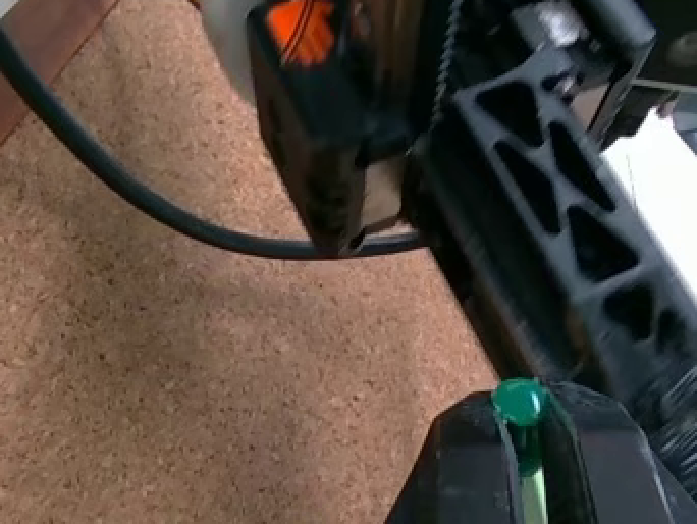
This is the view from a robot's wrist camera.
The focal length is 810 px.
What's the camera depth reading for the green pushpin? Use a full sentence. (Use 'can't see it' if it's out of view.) The green pushpin appears at a camera distance of 9.0 centimeters.
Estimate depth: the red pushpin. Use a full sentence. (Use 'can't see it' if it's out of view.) can't see it
